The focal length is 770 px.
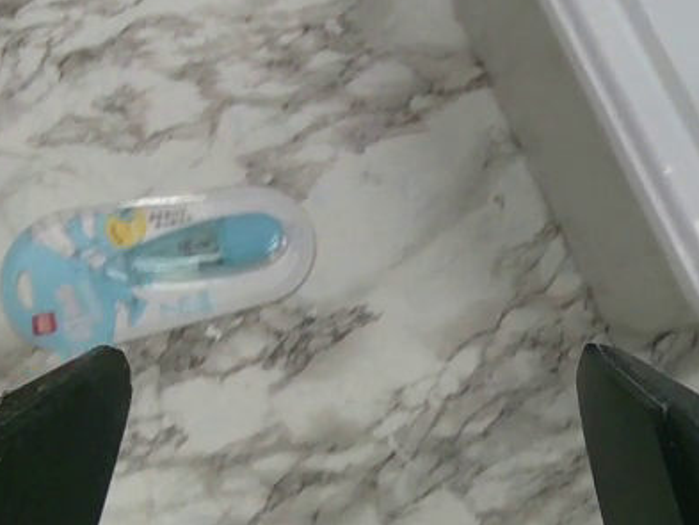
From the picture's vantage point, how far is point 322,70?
1.560ft

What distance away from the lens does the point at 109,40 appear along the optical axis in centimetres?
46.9

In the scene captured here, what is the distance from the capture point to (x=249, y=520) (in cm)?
40.4

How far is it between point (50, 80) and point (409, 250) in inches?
9.11

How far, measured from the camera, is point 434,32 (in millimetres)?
490

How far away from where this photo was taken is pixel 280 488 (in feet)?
1.343

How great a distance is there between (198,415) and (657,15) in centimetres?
29.9

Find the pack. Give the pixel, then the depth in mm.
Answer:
(160, 262), 417 mm

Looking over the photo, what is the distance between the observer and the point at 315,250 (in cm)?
44.5

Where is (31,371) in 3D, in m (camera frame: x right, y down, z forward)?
(-0.167, 0.057, 0.414)

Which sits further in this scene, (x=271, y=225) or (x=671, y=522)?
(x=271, y=225)

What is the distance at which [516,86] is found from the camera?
1.447 feet

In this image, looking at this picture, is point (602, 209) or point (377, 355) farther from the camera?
point (377, 355)

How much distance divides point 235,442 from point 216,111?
0.192 m

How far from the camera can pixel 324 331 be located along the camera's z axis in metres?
0.433

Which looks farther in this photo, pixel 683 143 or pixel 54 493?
pixel 683 143

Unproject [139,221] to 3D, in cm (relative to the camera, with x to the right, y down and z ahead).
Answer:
(-11.6, -2.3, 43.7)

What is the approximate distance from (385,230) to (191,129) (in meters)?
0.128
